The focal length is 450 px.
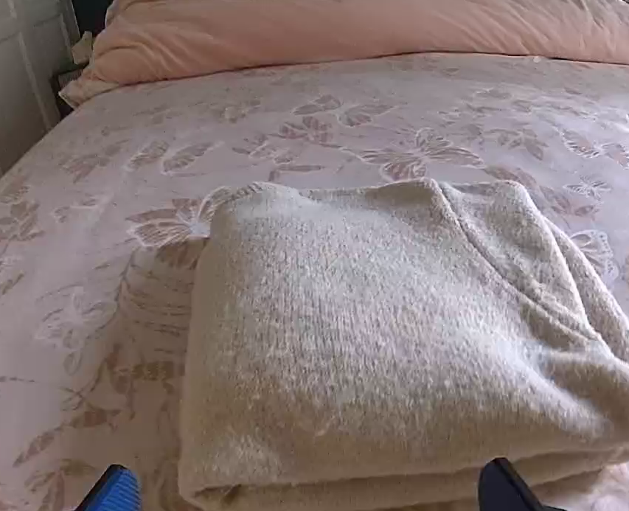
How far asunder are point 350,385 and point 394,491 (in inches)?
2.30

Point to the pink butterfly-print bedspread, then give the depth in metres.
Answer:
[382, 130], 0.592 metres

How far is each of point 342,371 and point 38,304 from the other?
12.38 inches

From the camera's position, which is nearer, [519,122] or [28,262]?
[28,262]

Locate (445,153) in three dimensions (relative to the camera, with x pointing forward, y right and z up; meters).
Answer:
(0.527, 0.157, 0.128)

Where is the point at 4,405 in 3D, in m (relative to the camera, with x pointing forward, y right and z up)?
(0.262, -0.228, -0.099)

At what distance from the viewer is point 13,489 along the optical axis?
208 mm

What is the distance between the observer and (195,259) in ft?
1.253

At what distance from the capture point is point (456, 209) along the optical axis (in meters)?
0.284

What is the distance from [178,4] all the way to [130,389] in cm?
103.9

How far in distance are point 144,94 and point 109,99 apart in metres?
0.096

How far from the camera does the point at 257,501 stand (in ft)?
0.599

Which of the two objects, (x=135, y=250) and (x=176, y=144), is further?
(x=176, y=144)

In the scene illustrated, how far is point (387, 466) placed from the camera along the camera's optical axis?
0.544ft

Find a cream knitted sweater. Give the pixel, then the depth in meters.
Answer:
[382, 337], 0.190 meters

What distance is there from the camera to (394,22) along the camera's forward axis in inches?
37.46

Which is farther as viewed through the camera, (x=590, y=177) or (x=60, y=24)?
(x=60, y=24)

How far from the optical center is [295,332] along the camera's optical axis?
0.195 metres

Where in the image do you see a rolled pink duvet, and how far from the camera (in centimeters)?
[382, 20], 94.6 centimeters

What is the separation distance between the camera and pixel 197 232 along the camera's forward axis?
0.424m
